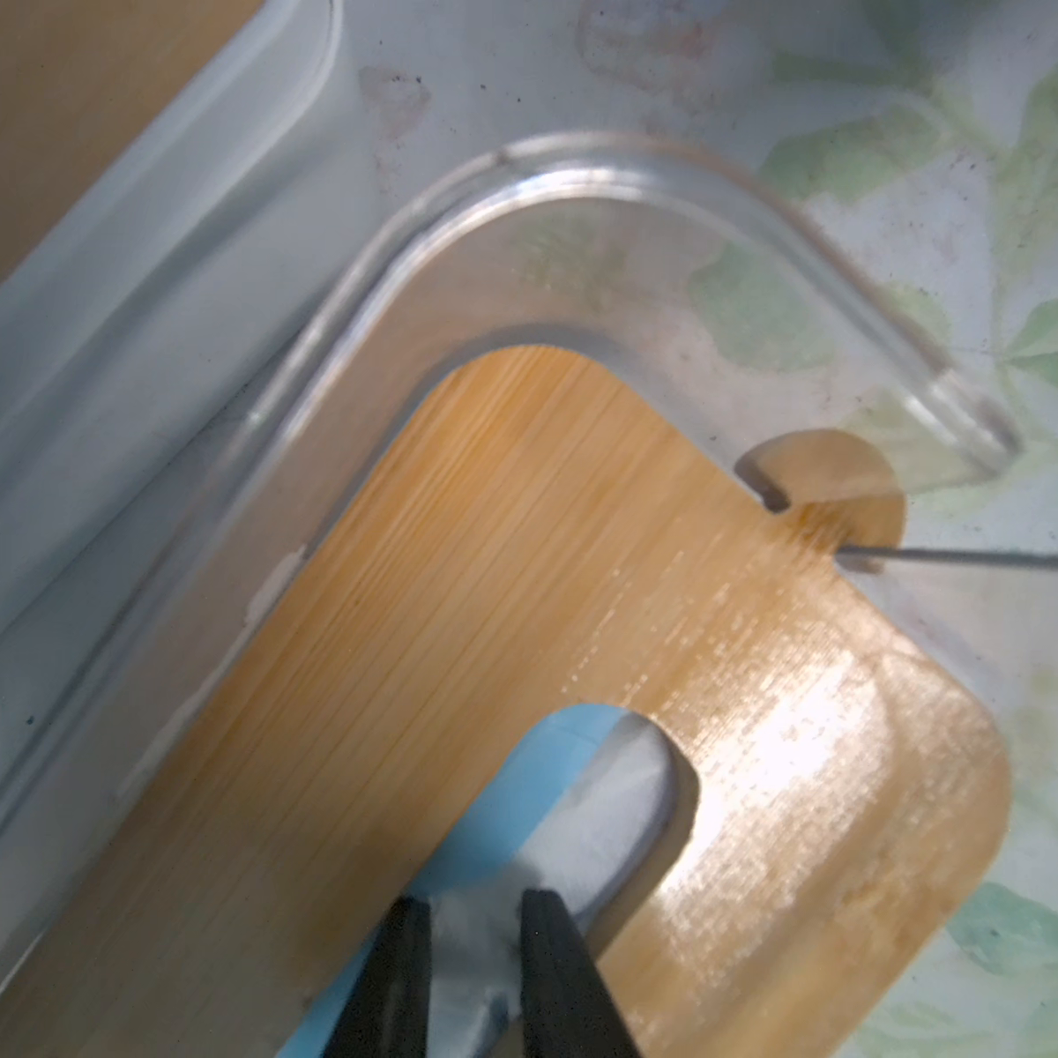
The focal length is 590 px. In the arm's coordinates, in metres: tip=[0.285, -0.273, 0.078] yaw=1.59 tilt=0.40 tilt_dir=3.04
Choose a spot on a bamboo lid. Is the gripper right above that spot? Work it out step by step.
Bamboo lid: at (563, 566)
Spot straight below the gripper: (477, 902)
Offset right in the picture ~ 0.014 m
Offset up in the picture ~ 0.051 m
Picture right, in the arm's axes = (cos(yaw), sin(yaw)) = (cos(1.59), sin(1.59)) = (-0.019, 1.000)
Picture up, in the arm's axes = (-sin(yaw), cos(yaw)) = (-1.000, -0.019)
Move = offset right * picture right + offset up * picture up = 0.014 * (-0.019, 1.000) + 0.051 * (-1.000, -0.019) = (-0.051, 0.013) m
Goal = tip + move = (0.285, -0.273) + (-0.051, 0.013) = (0.234, -0.260) m
Distance to move = sqrt((-0.051)**2 + 0.013**2) = 0.053 m
Lined up (within 0.02 m)? 0.053 >= 0.02, so no
